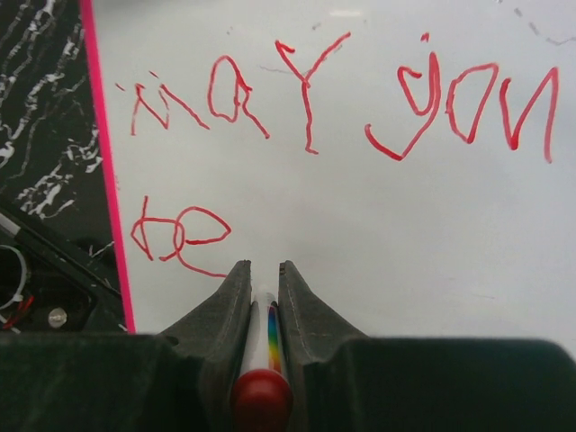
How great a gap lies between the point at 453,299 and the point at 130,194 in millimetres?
189

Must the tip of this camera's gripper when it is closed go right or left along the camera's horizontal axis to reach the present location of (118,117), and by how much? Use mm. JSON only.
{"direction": "left", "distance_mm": 73}

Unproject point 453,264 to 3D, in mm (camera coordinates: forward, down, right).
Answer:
(210, 26, 87)

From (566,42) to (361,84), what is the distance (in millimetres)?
84

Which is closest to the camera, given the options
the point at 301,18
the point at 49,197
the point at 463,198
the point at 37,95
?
the point at 301,18

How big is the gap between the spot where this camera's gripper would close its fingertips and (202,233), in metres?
0.081

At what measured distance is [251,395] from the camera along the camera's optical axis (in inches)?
2.80

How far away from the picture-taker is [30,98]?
0.430 meters

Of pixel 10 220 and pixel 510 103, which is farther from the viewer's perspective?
pixel 10 220

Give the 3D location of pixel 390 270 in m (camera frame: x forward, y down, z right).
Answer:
(0.216, 0.030, 0.056)

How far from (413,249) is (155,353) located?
0.192 metres

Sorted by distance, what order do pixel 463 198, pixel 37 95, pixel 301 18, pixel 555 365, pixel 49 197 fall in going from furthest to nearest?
pixel 37 95
pixel 49 197
pixel 463 198
pixel 301 18
pixel 555 365

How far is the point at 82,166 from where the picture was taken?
39.8 centimetres

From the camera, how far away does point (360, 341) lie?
34 millimetres

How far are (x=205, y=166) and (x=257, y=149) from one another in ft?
0.098

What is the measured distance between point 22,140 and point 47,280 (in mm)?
165

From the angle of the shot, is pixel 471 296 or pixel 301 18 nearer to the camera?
pixel 301 18

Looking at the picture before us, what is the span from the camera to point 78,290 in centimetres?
36.9

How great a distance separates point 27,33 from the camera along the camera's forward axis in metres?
0.450

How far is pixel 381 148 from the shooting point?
0.630 feet

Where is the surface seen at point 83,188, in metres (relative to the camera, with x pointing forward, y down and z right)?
(0.393, -0.028, -0.212)

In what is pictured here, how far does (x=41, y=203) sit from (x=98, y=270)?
10.4cm

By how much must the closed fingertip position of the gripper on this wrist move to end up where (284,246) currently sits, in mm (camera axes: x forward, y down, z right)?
(70, -2, 13)

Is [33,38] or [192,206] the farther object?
[33,38]

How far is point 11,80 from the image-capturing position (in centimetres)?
44.1

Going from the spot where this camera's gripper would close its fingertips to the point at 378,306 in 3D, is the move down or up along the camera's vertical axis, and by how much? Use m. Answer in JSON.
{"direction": "down", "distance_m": 0.032}

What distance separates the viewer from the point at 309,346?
0.232 feet
